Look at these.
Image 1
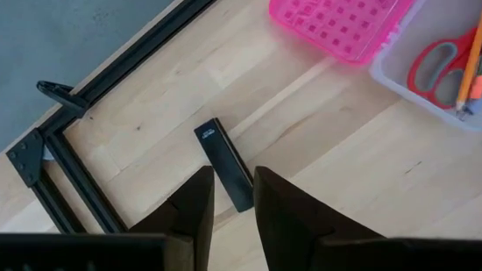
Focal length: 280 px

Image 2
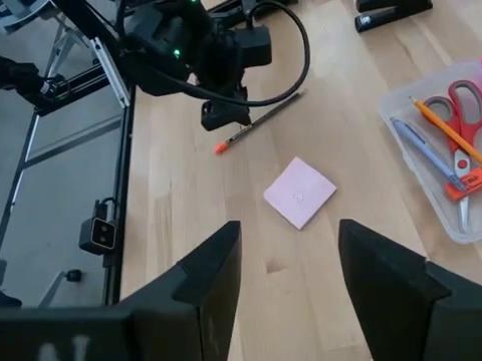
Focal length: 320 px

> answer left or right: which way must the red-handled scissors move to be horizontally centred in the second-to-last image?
Left
